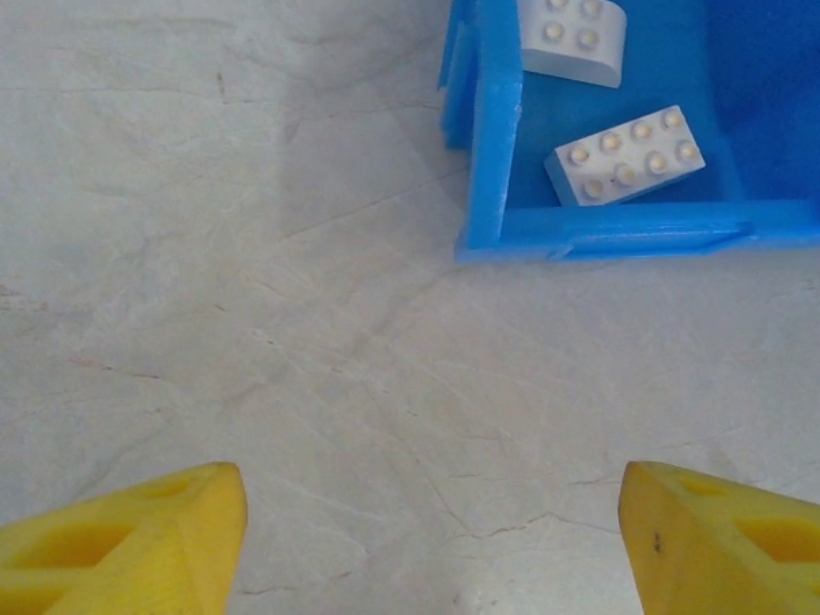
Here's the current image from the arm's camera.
[request] How far is it from the fingertips to the blue tray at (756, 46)?
[reply] ~26.0cm.
